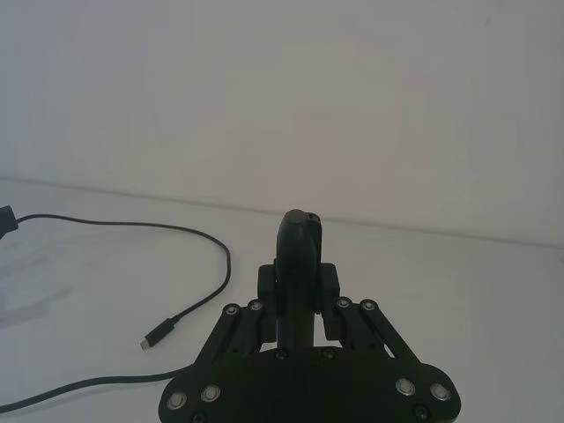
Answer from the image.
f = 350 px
camera to the spot at (119,373) distance pls
Report lengths in centimetres.
=> 28.4
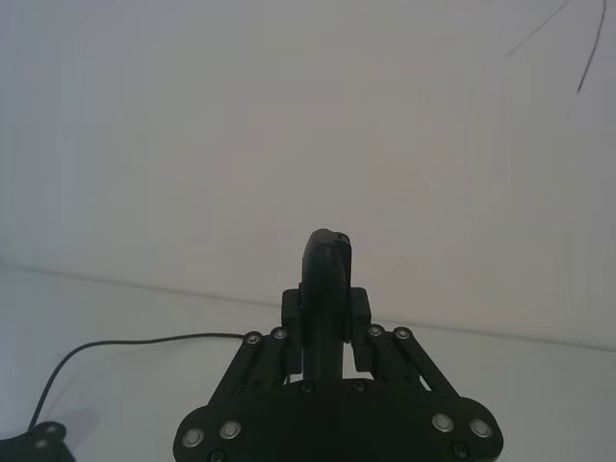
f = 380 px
camera to the spot at (32,169) distance pls
Report lengths in centimetres.
=> 61.4
